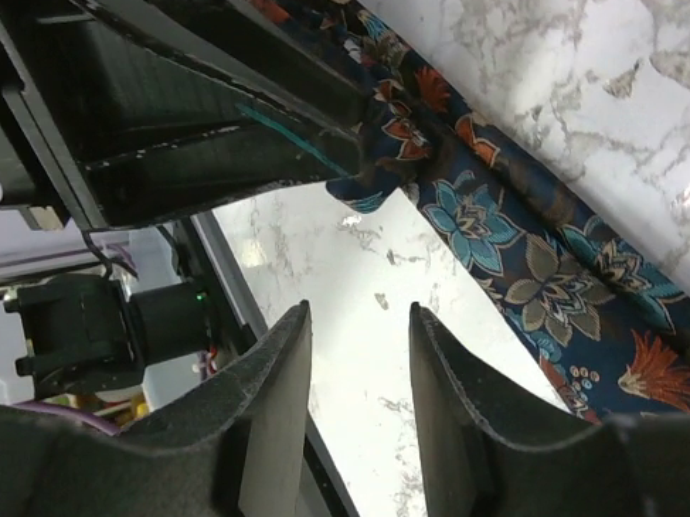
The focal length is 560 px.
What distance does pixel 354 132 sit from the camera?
0.168 m

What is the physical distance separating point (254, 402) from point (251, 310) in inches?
13.84

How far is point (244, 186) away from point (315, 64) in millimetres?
47

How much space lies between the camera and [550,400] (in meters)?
0.185

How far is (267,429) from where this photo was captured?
0.084m

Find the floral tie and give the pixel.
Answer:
(510, 252)

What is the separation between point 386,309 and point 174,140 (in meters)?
0.137

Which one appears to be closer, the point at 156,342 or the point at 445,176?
the point at 445,176

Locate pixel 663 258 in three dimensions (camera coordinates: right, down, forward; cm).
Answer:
(8.3, 0.0, 14.1)

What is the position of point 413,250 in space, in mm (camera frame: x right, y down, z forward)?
(29, -4, 235)

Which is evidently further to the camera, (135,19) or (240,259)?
(240,259)

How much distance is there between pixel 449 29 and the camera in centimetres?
19.0

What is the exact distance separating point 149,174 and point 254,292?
0.250 metres

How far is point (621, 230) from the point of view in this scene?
14.9cm

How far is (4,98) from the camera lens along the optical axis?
0.465ft

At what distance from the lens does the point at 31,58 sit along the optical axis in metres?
0.132

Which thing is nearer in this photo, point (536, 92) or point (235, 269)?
point (536, 92)

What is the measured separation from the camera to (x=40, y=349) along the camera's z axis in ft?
1.293
